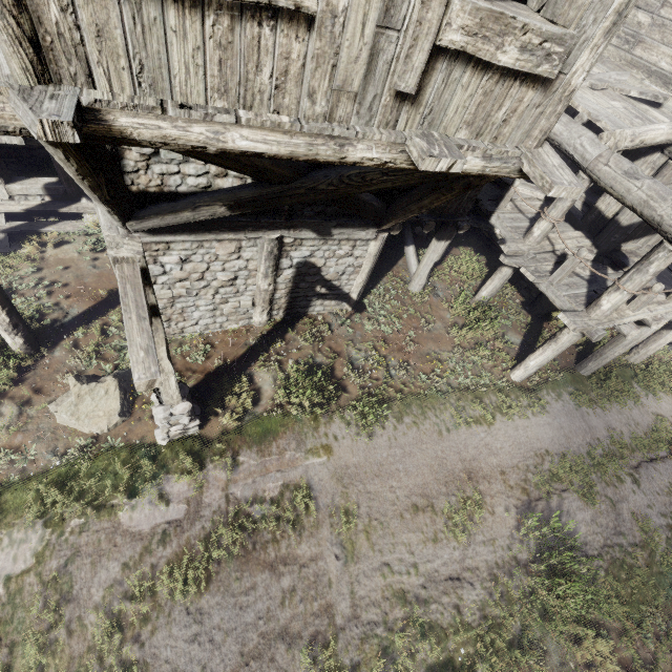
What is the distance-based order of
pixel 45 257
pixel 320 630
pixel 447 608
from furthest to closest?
pixel 45 257 > pixel 447 608 > pixel 320 630

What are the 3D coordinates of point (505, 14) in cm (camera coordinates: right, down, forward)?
(131, -249, 260)

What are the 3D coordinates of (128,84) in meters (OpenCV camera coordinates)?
(-1.43, -1.73, 2.31)

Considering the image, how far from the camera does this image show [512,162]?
3.80 m

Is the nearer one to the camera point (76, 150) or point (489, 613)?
point (76, 150)

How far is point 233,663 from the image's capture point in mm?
5004

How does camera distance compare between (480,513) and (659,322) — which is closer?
(480,513)

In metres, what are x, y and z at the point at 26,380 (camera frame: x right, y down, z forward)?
(-6.38, 0.92, 6.93)

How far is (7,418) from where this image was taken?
6.36 m

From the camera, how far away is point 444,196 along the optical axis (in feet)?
16.7

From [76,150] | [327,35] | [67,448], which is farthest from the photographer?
[67,448]

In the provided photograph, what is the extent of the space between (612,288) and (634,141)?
2995 mm

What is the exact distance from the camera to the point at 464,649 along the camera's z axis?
5688mm

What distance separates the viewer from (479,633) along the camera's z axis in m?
5.79

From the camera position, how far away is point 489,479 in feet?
24.1

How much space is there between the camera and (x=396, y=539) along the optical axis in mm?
6344

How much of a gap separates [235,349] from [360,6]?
22.2ft

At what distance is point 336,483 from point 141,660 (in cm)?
379

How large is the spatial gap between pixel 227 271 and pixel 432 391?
221 inches

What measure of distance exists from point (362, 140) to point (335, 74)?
1.92ft

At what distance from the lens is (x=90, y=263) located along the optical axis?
8930mm

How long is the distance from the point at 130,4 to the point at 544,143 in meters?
4.15

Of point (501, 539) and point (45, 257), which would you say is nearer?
point (501, 539)
